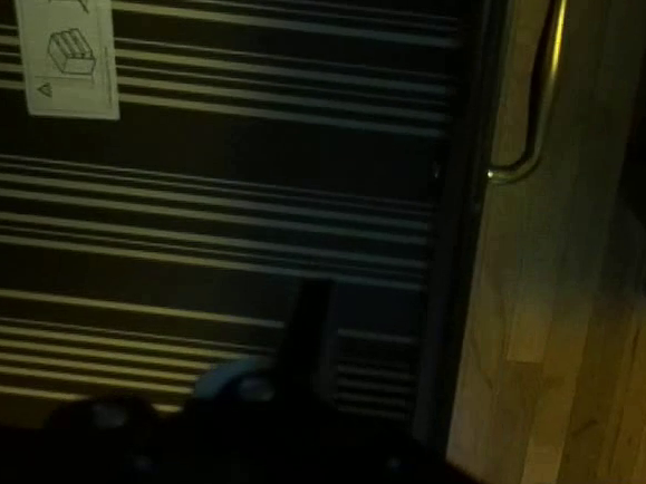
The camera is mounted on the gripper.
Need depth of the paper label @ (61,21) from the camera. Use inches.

16.7 inches

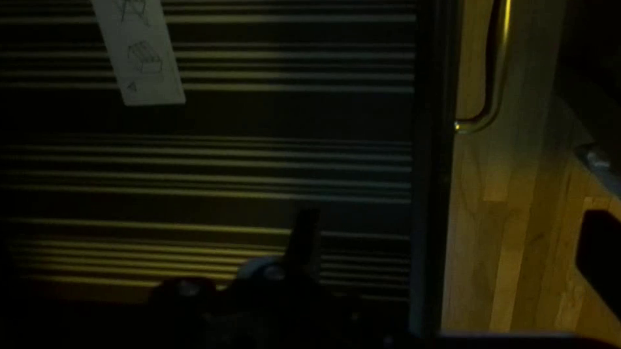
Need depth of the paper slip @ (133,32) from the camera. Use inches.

13.5 inches

